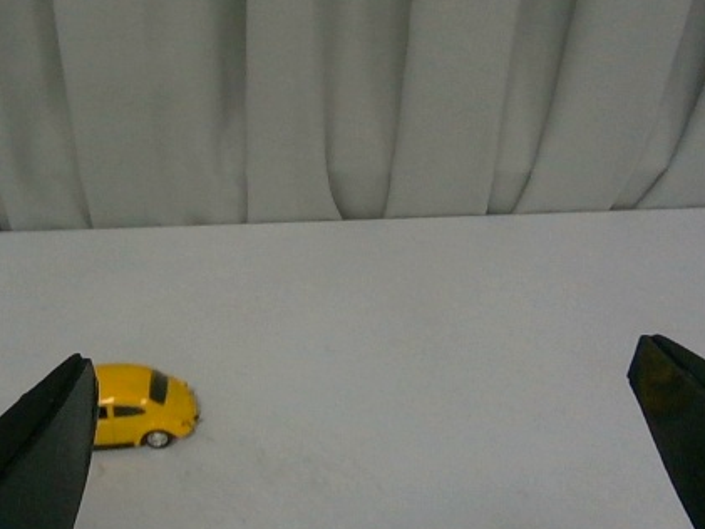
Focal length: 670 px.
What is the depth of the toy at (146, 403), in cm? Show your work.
True size ~ 4.6 cm
Edges: (146, 365), (146, 444)
Size in pixels = 444 - 365 = 79 px
Distance = focal length * true size / size in pixels = 670 * 4.6 / 79 = 39.0 cm
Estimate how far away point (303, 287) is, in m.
0.552
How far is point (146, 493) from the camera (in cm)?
38.0
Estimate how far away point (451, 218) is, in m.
0.628
